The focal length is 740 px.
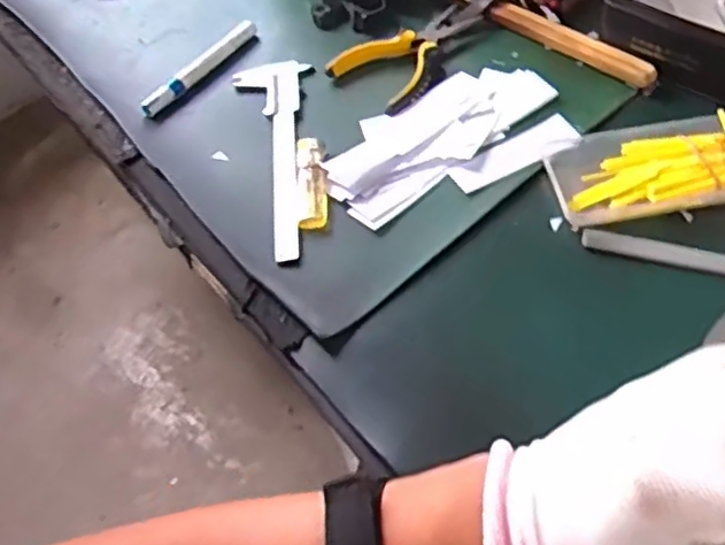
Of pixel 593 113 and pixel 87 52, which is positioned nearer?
pixel 593 113

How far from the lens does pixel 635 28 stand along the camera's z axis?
23.54 inches

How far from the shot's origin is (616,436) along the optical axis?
0.974 feet

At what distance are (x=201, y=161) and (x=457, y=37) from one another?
262 millimetres

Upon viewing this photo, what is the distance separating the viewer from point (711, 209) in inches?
20.66

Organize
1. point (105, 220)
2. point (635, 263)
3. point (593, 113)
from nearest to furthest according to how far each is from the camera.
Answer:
1. point (635, 263)
2. point (593, 113)
3. point (105, 220)

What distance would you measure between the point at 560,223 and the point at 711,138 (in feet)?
0.460

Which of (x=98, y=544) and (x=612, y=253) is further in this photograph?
(x=612, y=253)

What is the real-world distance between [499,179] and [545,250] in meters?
0.069

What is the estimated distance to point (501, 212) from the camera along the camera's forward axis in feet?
1.804

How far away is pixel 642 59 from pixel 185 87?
0.412 m

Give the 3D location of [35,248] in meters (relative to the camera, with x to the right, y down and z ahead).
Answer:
(-0.687, -0.060, 1.634)

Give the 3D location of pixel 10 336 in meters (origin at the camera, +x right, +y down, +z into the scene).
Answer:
(-0.665, 0.110, 1.504)

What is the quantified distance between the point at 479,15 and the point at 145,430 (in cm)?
95.1

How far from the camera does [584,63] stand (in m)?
0.628

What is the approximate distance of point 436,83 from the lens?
2.079 feet

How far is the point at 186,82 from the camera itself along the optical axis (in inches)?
26.66

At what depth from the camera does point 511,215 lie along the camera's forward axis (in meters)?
0.546

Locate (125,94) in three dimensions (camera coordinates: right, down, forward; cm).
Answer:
(-21.4, -16.4, 67.4)

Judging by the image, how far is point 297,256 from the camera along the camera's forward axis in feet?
1.799

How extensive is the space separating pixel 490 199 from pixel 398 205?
7.1 cm

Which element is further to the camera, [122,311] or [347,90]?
[122,311]

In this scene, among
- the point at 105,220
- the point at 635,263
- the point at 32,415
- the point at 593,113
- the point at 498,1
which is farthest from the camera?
the point at 105,220
